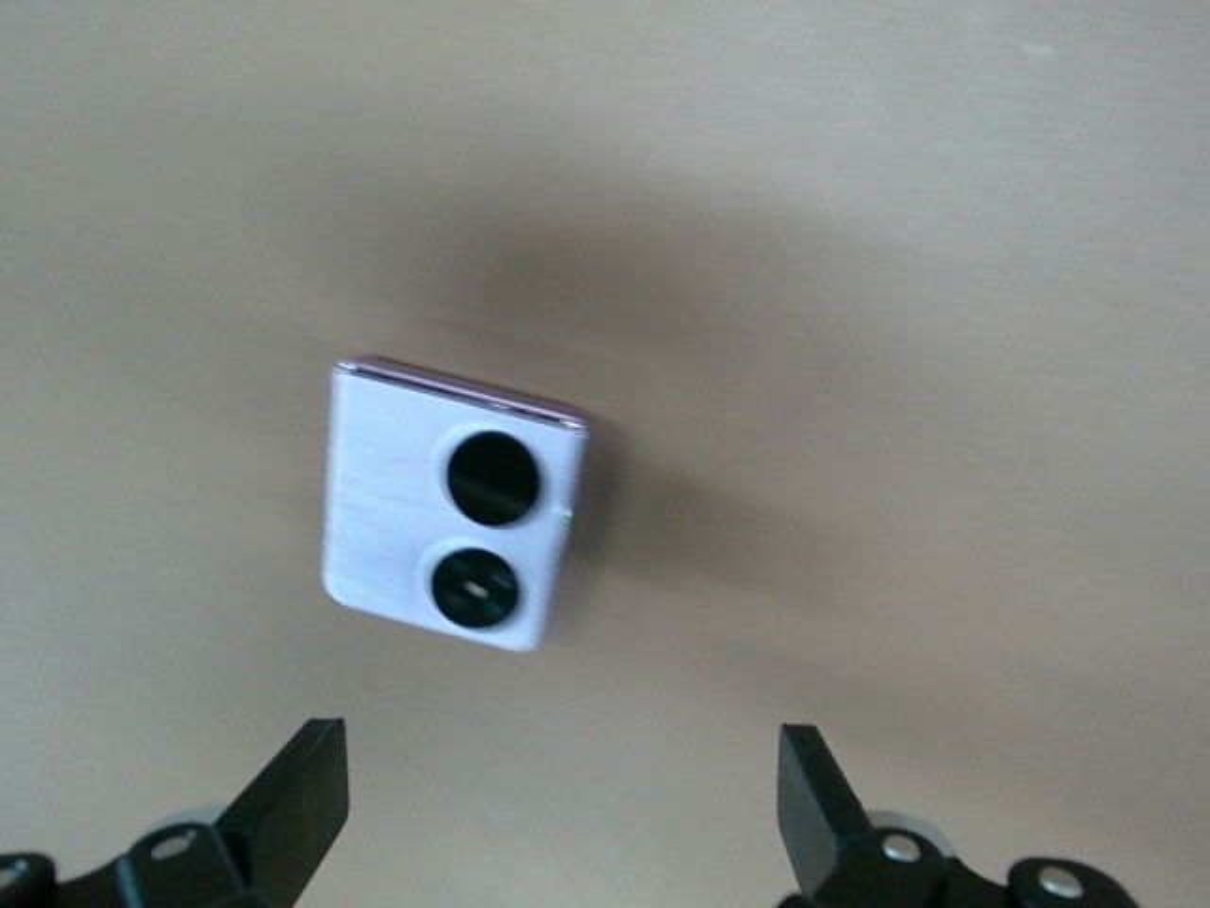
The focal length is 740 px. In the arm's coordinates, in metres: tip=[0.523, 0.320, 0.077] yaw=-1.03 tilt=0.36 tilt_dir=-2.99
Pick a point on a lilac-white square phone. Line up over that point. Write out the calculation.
Lilac-white square phone: at (452, 502)
Where the gripper would land: (613, 551)
Error right in the picture ≈ -0.046 m
Error up in the picture ≈ 0.024 m
Picture right, in the arm's axes = (cos(yaw), sin(yaw)) = (cos(-1.03), sin(-1.03)) = (0.515, -0.857)
Picture up, in the arm's axes = (-sin(yaw), cos(yaw)) = (0.857, 0.515)
Move = error right · picture right + error up · picture up = -0.046 · (0.515, -0.857) + 0.024 · (0.857, 0.515) = (-0.003, 0.052) m
Goal = tip + move = (0.523, 0.320) + (-0.003, 0.052) = (0.520, 0.372) m
Distance to move = √((-0.003)² + 0.052²) = 0.052 m
Already lined up (within 0.02 m)? 0.052 ≥ 0.02, so no
